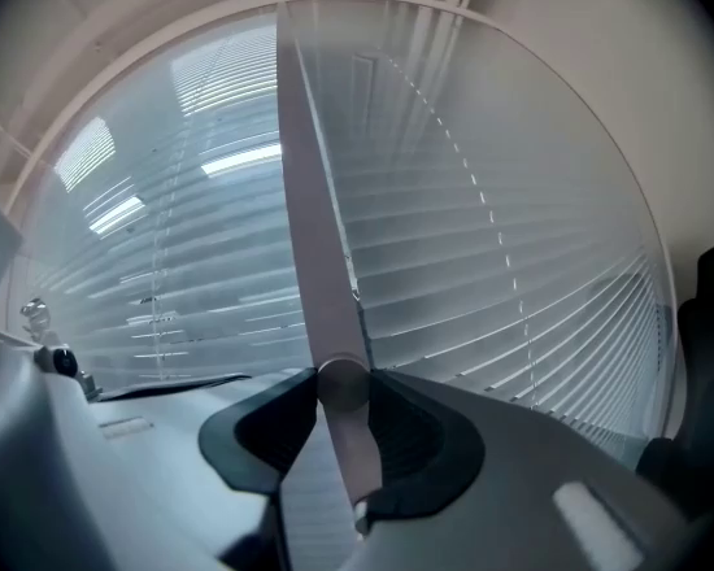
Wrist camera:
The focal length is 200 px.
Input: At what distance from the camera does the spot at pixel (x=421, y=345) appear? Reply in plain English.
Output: It's about 15 centimeters away.
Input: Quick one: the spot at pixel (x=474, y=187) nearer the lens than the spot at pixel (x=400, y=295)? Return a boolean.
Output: false
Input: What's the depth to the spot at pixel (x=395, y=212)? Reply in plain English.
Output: That's 16 centimeters.
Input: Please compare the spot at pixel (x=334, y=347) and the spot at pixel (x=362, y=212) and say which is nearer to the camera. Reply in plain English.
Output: The spot at pixel (x=334, y=347) is the nearer one.
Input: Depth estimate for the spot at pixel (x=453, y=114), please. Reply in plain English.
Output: The camera is 20 centimeters from the spot at pixel (x=453, y=114).
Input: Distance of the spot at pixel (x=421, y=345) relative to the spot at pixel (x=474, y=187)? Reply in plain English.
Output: approx 17 centimeters
